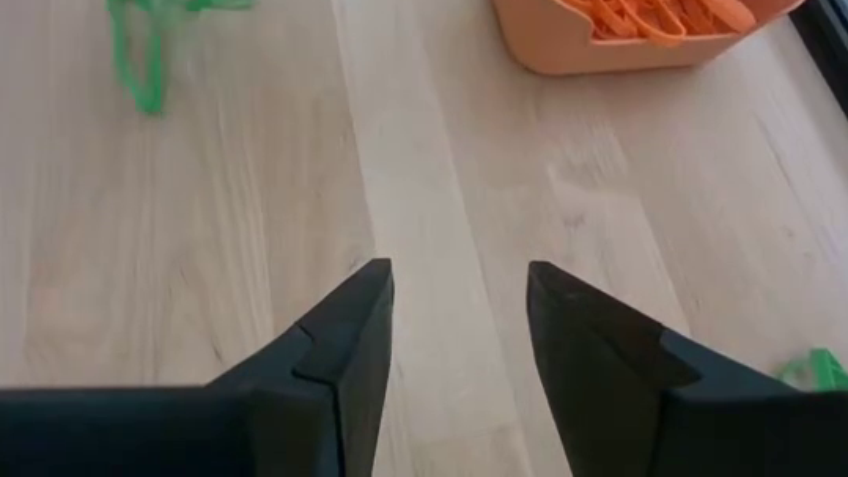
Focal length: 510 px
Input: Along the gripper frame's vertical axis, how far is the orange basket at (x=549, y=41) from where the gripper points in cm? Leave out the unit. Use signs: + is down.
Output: -3.8
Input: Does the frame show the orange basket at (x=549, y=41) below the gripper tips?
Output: no
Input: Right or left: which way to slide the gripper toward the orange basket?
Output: right
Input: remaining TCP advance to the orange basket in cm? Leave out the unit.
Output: 16.4
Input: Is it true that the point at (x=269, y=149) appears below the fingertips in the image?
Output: no
